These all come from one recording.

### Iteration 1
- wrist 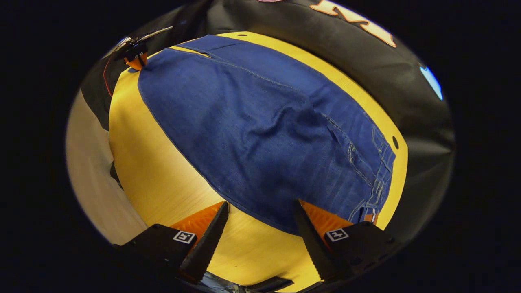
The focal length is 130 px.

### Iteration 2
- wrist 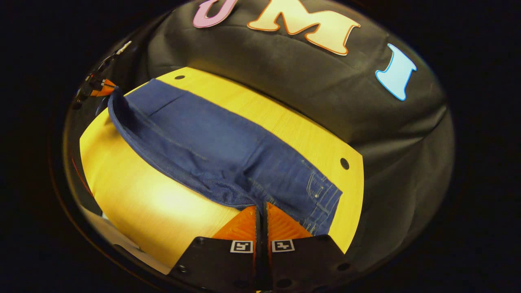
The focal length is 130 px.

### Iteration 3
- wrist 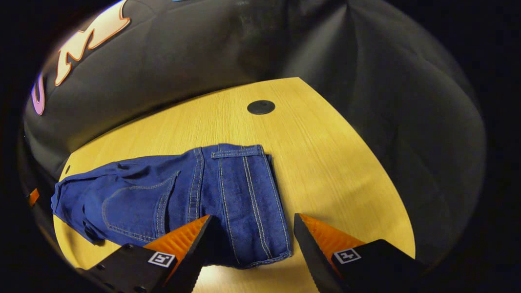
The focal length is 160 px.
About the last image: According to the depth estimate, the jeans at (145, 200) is 15.7 cm from the camera.
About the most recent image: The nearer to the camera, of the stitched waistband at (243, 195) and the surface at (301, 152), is the stitched waistband at (243, 195).
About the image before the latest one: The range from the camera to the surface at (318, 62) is 24.4 cm.
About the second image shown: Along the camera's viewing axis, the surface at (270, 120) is 40.4 cm out.
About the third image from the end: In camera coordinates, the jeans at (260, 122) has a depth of 17.5 cm.
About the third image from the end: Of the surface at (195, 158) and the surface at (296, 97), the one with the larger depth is the surface at (296, 97).
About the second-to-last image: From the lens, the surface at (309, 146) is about 39.3 cm away.
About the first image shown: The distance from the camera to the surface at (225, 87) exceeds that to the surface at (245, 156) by 3.1 cm.
